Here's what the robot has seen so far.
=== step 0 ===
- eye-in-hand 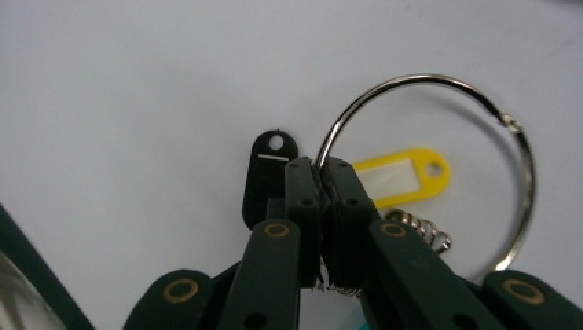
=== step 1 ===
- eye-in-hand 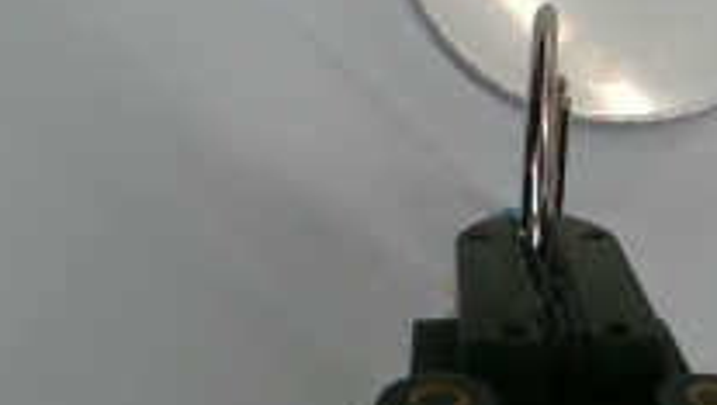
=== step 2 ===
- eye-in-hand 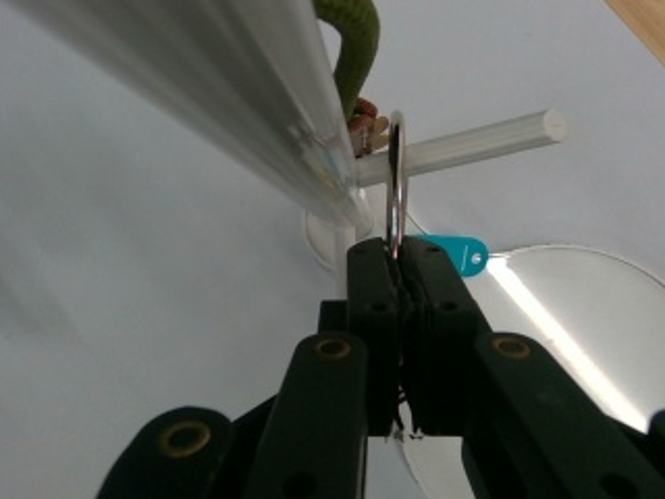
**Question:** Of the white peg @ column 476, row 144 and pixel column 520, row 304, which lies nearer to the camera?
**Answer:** The white peg @ column 476, row 144

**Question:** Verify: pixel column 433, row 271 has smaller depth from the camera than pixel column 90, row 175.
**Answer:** Yes

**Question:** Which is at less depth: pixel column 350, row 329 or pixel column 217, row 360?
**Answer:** Pixel column 350, row 329

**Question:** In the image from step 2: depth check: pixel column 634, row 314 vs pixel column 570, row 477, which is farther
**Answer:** Pixel column 634, row 314

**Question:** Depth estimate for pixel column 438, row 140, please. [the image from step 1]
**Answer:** ~28.7 cm

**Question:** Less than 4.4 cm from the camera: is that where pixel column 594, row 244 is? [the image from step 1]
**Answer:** No

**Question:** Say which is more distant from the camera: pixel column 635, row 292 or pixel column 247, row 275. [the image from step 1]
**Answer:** Pixel column 247, row 275

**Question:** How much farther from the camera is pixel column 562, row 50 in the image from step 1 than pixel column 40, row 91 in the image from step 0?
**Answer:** 9.6 cm

